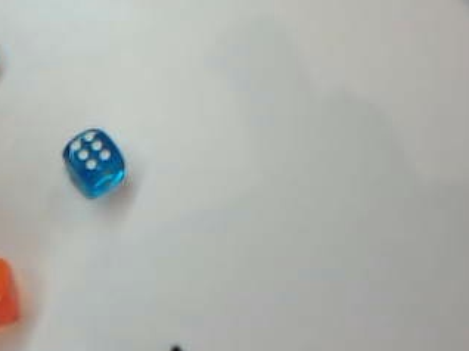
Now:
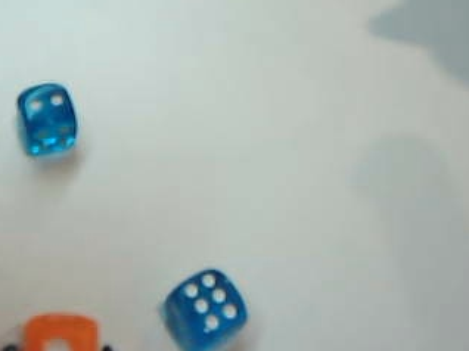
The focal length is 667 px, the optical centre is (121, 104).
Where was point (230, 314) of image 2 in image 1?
[105, 157]
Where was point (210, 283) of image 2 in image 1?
[90, 138]
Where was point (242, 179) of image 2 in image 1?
[131, 64]
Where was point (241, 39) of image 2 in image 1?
out of view
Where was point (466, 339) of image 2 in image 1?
[312, 153]
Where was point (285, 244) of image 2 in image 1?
[165, 107]
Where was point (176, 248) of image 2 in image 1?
[78, 124]
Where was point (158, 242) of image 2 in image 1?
[64, 122]
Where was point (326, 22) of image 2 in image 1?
out of view
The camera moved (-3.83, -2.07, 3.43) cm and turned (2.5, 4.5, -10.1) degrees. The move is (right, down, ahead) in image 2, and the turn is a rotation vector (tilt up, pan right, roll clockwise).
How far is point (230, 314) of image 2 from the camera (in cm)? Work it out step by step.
Same point in image 1: (105, 157)
Lens distortion: small
With the camera's turn undone = (105, 157) rotated by (-2.5, -4.5, 10.1) degrees = (41, 178)
Shift in x = 41 - 230 = -189 px
Pixels from centre = 41 - 121 = -80 px
Depth = (focal length * move right - pixels from centre * move ahead) / shift = (667 * (-3.83) - (-80) * 3.43) / (-189) = (-2554.61 - (-274.4)) / (-189) = -2280.21 / (-189) = 12.1 cm
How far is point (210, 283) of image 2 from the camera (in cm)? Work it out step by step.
Same point in image 1: (90, 138)
Lens distortion: small
With the camera's turn undone = (90, 138) rotated by (-2.5, -4.5, 10.1) degrees = (29, 157)
Shift in x = 29 - 210 = -181 px
Pixels from centre = 29 - 121 = -92 px
Depth = (focal length * move right - pixels from centre * move ahead) / shift = (667 * (-3.83) - (-92) * 3.43) / (-181) = (-2554.61 - (-315.56)) / (-181) = -2239.05 / (-181) = 12.4 cm
